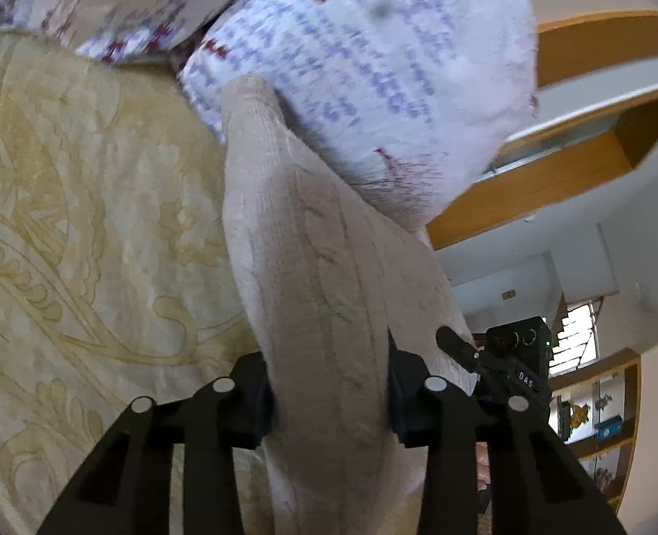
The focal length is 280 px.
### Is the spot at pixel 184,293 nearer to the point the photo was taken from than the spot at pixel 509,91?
Yes

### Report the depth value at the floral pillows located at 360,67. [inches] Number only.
6.1

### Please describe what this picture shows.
A black two-jaw gripper is positioned around a pale cable-knit textile on a yellowish patterned fabric surface, with floral-printed fabric items beside it and a room with wooden shelving and a second black device in the background.

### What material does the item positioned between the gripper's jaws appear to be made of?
It appears to be made of a soft knitted fabric.

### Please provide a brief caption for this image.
Gripper handling a pale knitted textile

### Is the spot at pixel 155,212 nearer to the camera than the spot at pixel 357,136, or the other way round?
spot at pixel 155,212

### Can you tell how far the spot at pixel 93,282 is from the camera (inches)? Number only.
3.2

